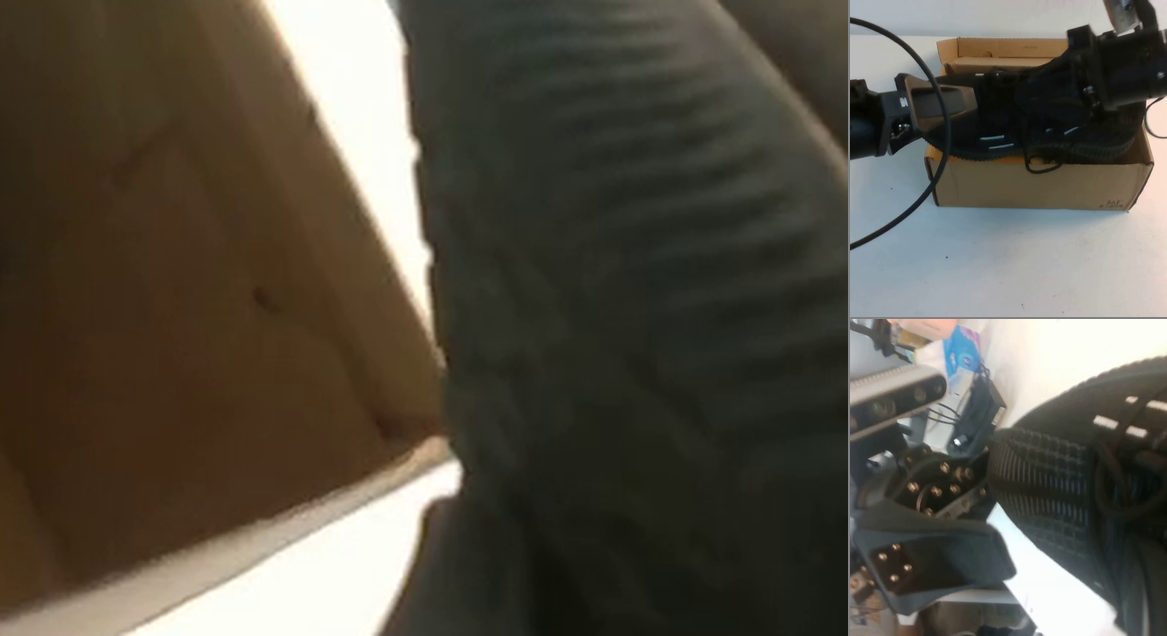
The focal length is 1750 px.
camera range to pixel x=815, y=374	4 inches
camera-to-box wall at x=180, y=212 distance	17 inches
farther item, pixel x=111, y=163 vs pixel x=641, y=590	pixel x=111, y=163
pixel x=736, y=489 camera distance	4 inches
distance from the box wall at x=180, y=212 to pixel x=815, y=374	14 inches
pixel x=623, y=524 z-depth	4 inches
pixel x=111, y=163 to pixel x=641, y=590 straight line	14 inches
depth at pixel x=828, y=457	3 inches
